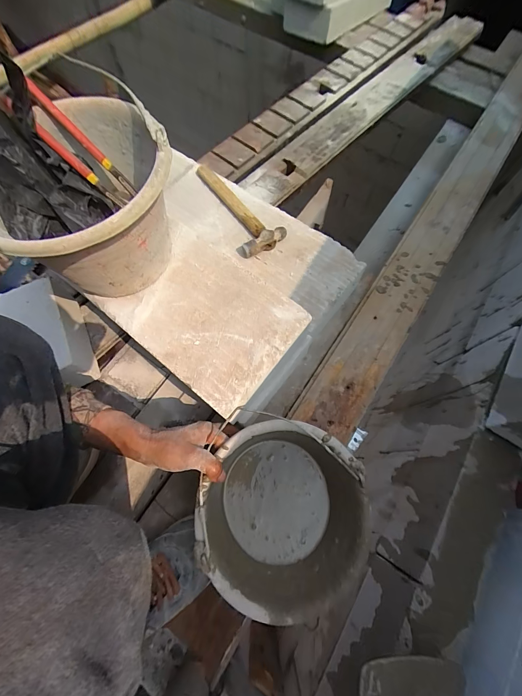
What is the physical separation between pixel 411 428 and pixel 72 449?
0.88m

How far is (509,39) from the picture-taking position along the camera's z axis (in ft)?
3.84

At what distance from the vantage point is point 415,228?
0.78 meters

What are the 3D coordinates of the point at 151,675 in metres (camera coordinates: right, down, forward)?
(-0.225, 0.671, 0.607)

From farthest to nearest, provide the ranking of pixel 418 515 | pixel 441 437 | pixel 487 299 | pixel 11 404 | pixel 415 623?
1. pixel 487 299
2. pixel 441 437
3. pixel 418 515
4. pixel 415 623
5. pixel 11 404

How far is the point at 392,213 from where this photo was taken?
998mm

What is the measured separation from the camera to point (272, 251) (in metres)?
0.60

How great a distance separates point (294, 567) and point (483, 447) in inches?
17.44

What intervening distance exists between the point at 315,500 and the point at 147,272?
1.452 ft

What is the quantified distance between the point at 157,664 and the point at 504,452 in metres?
0.83

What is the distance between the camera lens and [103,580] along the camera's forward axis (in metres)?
0.17

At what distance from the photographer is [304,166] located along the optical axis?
0.86 metres

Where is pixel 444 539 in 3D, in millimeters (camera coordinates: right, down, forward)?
(333, 348, 538)

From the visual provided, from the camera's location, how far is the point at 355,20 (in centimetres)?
111.6

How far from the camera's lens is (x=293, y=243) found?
1.961 ft

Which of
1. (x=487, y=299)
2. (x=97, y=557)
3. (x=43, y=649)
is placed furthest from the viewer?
(x=487, y=299)

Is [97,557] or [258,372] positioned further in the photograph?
[258,372]

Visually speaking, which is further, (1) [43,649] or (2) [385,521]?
(2) [385,521]

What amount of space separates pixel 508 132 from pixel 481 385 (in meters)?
0.77

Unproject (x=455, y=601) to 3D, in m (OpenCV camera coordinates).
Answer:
(0.330, 0.430, 0.502)

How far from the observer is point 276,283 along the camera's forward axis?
574 millimetres

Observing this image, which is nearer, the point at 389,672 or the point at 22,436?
the point at 22,436

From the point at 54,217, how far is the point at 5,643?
17.30 inches
